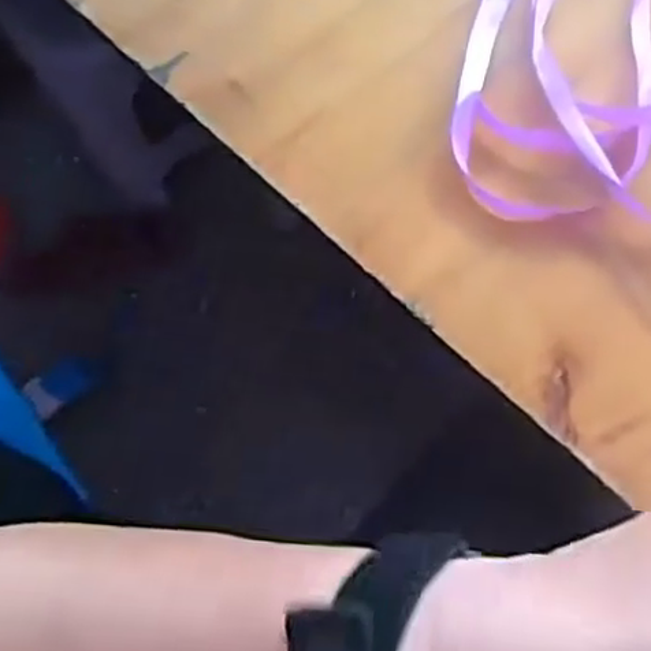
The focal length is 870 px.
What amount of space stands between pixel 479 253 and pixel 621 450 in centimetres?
9.4

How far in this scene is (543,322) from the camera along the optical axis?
0.342 meters

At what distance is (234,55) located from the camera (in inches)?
16.25

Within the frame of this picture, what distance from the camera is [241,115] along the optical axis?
1.307 feet

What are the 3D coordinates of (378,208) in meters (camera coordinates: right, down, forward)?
(0.023, -0.050, 0.369)

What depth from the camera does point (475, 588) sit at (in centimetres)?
22.4

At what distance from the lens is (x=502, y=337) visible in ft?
1.129

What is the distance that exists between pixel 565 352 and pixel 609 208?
6.4cm

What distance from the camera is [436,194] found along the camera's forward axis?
364 mm

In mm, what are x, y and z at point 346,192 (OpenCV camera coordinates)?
(10, -58, 375)

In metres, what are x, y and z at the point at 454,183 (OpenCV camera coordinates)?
(0.055, -0.060, 0.363)

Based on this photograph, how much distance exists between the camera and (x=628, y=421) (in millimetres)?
321

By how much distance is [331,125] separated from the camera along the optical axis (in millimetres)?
387

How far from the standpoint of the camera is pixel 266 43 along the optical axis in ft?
1.353
